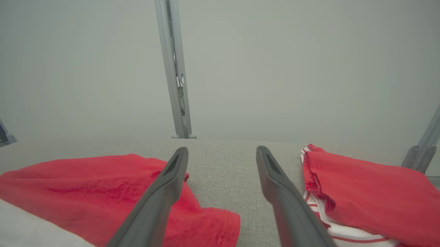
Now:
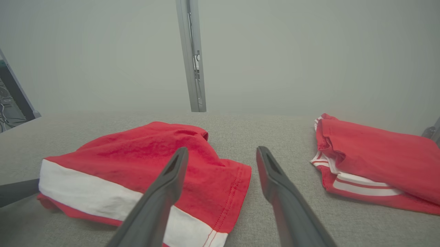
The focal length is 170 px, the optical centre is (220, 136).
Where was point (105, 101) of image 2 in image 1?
[83, 123]
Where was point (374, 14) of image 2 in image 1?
[354, 39]
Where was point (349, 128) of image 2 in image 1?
[336, 162]
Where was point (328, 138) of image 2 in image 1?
[315, 175]
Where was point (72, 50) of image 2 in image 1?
[49, 72]
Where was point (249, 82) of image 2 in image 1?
[234, 104]
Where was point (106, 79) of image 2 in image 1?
[85, 101]
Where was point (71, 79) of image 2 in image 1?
[48, 101]
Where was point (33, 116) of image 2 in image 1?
[7, 140]
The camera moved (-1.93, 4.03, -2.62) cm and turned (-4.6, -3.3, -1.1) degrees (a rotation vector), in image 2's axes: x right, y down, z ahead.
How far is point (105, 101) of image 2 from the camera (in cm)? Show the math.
Same point in image 1: (83, 123)
Lens distortion: small
With the camera's turn undone = (83, 123) rotated by (4.6, 3.3, 1.1) degrees = (98, 108)
Disparity in x = 98 - 105 = -7 px, too small to triangulate
Estimated depth ~ 83.4 cm
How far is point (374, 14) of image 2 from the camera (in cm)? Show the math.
Same point in image 1: (354, 39)
Lens distortion: too large to triangulate
Estimated depth ~ 50.8 cm
